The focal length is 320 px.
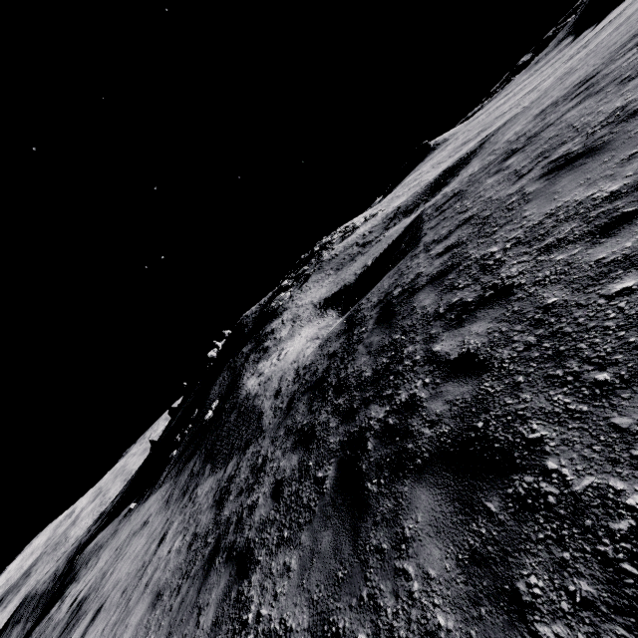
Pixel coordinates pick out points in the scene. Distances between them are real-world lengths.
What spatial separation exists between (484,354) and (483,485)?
55.7 inches

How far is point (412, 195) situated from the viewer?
27.7m

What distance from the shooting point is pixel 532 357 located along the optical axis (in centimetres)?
276

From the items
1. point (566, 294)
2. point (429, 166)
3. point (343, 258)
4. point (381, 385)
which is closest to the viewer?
point (566, 294)

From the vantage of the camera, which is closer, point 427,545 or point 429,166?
point 427,545

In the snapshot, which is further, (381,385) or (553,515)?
(381,385)

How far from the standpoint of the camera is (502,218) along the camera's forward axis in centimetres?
563

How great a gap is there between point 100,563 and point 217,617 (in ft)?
64.8

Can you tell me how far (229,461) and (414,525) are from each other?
32.2 ft

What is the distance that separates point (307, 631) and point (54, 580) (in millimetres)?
72651

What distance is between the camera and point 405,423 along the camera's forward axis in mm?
3736

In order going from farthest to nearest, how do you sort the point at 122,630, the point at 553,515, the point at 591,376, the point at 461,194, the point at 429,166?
the point at 429,166 → the point at 461,194 → the point at 122,630 → the point at 591,376 → the point at 553,515

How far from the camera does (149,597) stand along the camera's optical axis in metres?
7.50

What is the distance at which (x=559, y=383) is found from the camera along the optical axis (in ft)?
7.79

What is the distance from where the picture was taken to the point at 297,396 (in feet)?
30.6

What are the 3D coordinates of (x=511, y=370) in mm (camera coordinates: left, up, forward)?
(-1734, -461, 2867)

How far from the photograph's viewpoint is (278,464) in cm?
664

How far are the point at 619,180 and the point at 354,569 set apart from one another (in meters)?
4.94

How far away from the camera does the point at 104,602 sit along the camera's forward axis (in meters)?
10.5

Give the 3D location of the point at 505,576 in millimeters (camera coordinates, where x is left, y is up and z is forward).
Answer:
(-1077, -1485, 1839)

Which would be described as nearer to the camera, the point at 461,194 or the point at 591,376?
the point at 591,376

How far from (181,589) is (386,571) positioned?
19.2ft

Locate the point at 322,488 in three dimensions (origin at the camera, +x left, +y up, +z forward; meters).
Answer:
(-0.05, -2.32, 4.36)
